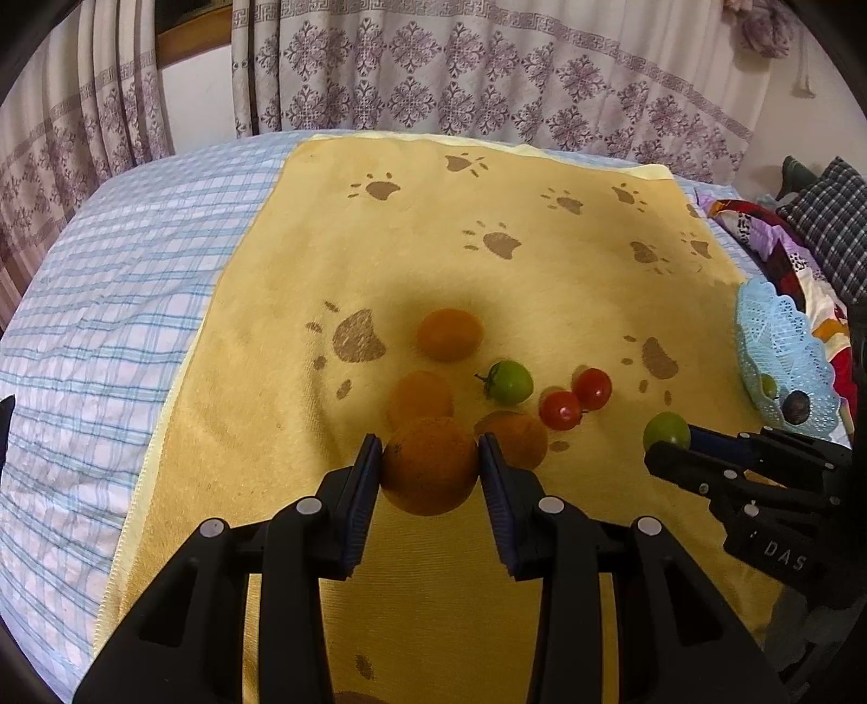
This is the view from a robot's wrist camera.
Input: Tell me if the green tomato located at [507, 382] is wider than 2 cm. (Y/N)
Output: Y
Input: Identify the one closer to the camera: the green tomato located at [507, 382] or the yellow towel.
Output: the green tomato
